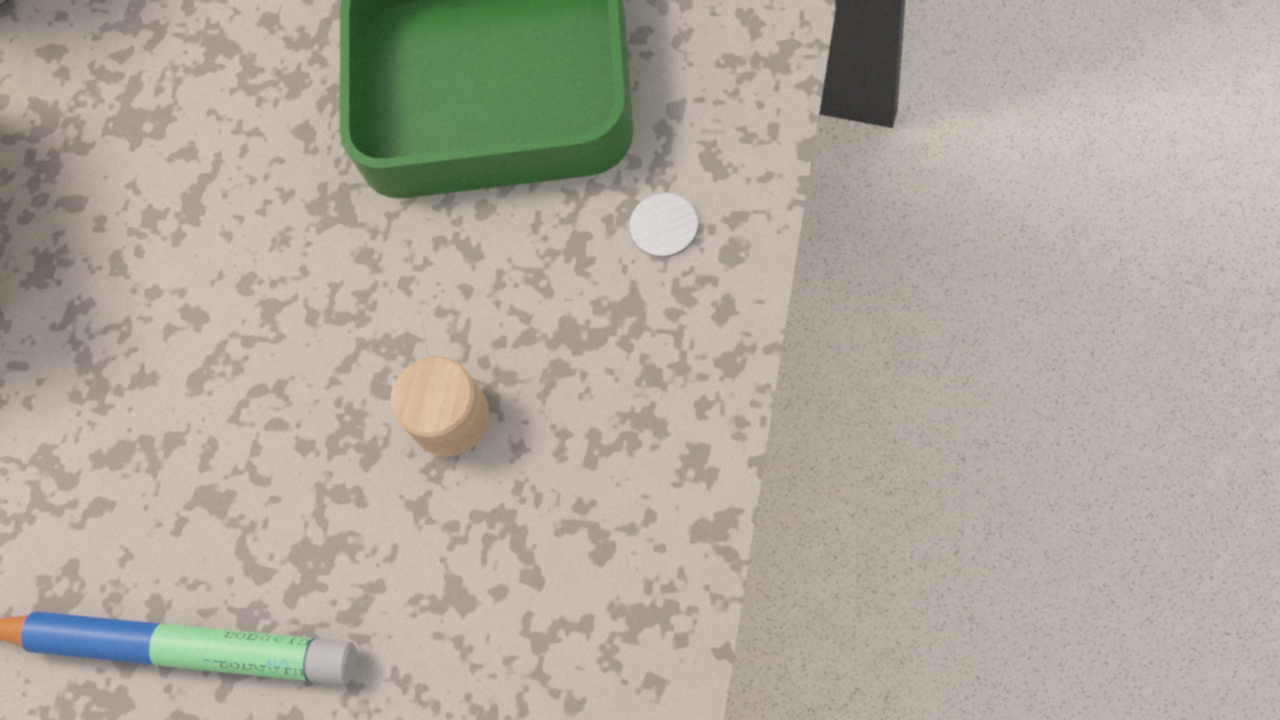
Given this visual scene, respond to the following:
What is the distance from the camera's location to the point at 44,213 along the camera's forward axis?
0.557 metres

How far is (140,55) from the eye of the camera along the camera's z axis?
0.576m

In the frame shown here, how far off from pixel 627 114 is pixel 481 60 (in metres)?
0.067

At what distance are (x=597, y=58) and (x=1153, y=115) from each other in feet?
3.070

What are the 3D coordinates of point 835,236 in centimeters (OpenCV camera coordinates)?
(17.7, -11.2, 134.0)

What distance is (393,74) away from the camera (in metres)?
0.555

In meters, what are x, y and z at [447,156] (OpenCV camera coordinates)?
(-0.067, -0.071, 0.515)

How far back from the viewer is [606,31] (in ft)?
1.802

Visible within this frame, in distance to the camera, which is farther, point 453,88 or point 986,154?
point 986,154

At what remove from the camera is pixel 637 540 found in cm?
48.4

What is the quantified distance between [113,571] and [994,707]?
84.6cm

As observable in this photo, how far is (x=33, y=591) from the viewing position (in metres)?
0.505

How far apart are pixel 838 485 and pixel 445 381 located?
0.815 metres

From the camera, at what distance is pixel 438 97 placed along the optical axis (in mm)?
549

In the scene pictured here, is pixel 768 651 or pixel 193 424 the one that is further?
pixel 768 651

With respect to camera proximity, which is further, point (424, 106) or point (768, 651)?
point (768, 651)

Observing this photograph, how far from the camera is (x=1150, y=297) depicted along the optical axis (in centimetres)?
128.3

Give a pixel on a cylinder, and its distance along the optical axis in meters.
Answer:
[440,406], 0.483 meters
